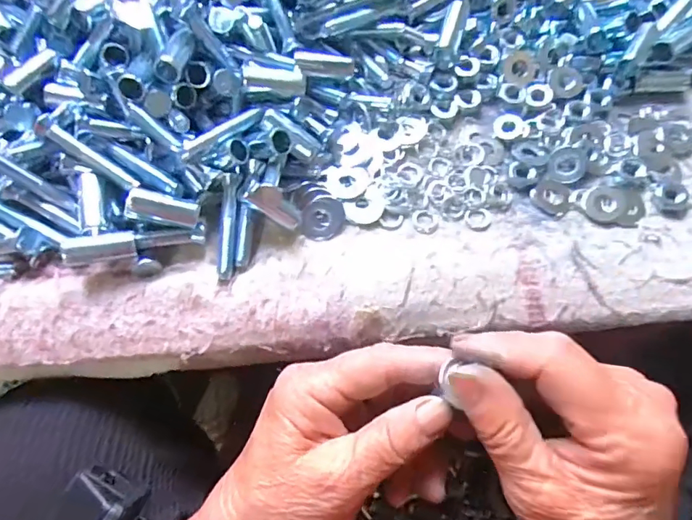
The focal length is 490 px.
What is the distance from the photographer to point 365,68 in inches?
11.00

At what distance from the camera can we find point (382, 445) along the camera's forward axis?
0.633ft

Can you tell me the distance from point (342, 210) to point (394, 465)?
135 mm

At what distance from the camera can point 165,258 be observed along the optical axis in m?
0.26

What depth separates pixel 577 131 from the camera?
29.3 cm

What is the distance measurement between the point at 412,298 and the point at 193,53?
17.2 cm

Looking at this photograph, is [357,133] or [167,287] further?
[357,133]

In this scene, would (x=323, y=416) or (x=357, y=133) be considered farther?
(x=357, y=133)

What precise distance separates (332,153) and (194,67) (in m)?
0.09

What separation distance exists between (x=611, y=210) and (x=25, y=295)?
0.32 metres

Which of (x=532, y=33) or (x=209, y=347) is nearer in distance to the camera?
(x=209, y=347)

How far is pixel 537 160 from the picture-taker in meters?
0.28

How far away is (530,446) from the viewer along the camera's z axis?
6.84 inches

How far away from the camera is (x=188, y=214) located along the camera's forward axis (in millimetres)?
251

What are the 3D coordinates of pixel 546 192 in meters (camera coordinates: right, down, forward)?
(0.115, -0.039, 0.279)

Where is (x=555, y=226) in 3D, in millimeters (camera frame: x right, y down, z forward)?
(118, -18, 272)

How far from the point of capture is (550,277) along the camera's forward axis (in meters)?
0.26

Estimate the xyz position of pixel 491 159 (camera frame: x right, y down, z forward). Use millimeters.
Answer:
(85, -59, 285)

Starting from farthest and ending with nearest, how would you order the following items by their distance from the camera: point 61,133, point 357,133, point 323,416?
point 357,133 > point 61,133 > point 323,416

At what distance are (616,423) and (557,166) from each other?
6.55 inches

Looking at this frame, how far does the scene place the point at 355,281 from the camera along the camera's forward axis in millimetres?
253

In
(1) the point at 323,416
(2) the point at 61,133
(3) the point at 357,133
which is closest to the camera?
(1) the point at 323,416

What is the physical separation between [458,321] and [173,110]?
18.6cm
